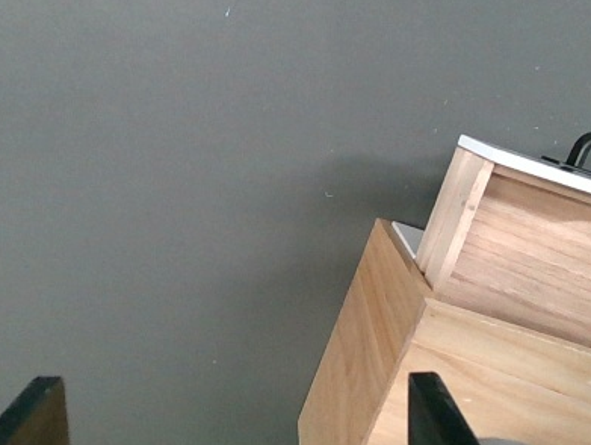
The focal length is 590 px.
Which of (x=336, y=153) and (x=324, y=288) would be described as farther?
(x=324, y=288)

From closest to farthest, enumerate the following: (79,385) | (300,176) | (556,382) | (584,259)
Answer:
(556,382), (584,259), (300,176), (79,385)

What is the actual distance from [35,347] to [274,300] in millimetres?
267

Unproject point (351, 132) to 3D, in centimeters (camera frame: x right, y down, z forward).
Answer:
(5.5, -9.0, 58.1)

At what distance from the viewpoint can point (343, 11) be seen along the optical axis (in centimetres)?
54.6

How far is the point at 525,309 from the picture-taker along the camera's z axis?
502mm

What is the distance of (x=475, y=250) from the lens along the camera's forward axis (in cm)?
48.8

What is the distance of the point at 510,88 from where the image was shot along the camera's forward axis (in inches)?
22.60

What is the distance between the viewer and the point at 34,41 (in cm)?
54.4

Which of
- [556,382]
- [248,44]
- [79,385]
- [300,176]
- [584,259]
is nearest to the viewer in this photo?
[556,382]

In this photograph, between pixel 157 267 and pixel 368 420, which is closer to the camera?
pixel 368 420

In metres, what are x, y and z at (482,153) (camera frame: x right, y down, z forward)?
(0.134, -0.050, 0.422)

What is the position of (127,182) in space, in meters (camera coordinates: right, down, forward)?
(-0.170, -0.041, 0.587)

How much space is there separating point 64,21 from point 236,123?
0.622ft

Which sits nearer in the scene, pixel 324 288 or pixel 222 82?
pixel 222 82

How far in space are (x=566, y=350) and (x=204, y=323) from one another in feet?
1.177

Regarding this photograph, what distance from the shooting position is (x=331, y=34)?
55.2cm

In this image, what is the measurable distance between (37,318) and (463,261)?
445 millimetres

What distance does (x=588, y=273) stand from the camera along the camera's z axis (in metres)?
0.497

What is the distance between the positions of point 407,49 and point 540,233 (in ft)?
0.695

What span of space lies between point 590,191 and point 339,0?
0.926ft

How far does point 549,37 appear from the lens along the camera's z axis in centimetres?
56.1

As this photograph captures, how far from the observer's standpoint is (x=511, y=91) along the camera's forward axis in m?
0.575
